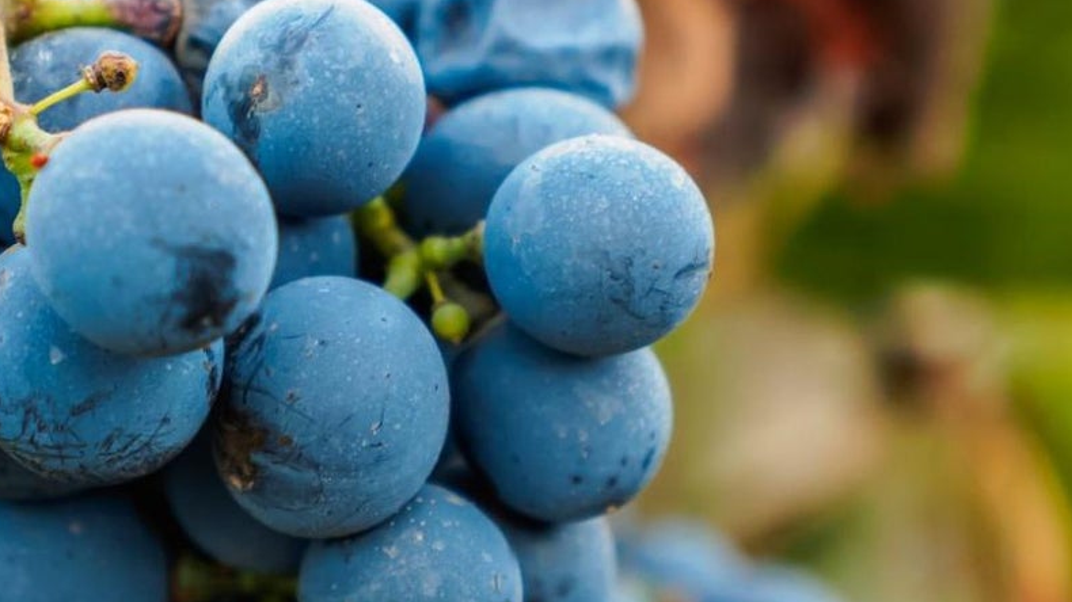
### Does the blue grape located at 330,408 measure less than 1 inch from side to side? Answer yes or no.
Yes.

### distance camera the grape cluster located at 253,350
Answer in inches. Leave out the unit.
6

### Report the depth value at the blue grape located at 330,408. Answer in inches. Leave out the unit.
6

